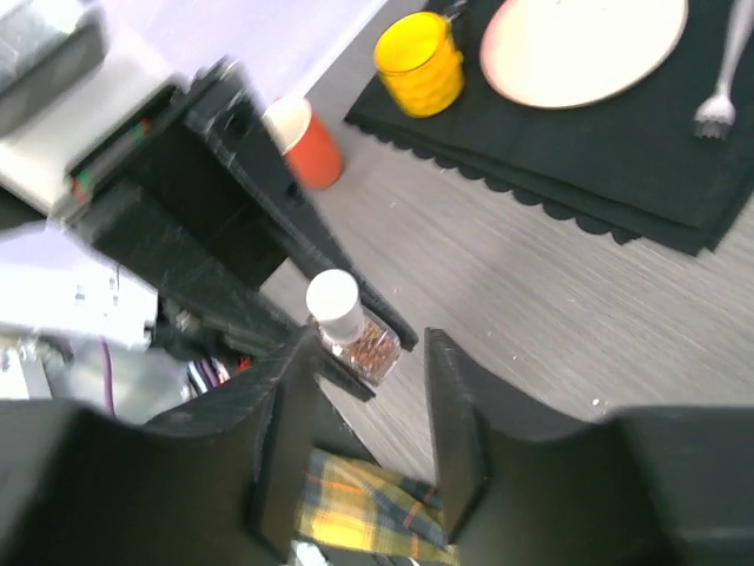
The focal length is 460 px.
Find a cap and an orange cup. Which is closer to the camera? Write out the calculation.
Cap: pixel (333, 303), depth: about 14.2 cm
Orange cup: pixel (302, 138), depth: about 52.8 cm
Comparison: 14.2 < 52.8
Closer: cap
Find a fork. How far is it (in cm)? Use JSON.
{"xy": [715, 114], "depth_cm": 43.0}
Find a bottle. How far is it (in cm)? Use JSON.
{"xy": [362, 342], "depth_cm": 17.5}
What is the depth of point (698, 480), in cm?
3.1
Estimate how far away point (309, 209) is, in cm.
17.5
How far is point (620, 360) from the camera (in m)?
0.406
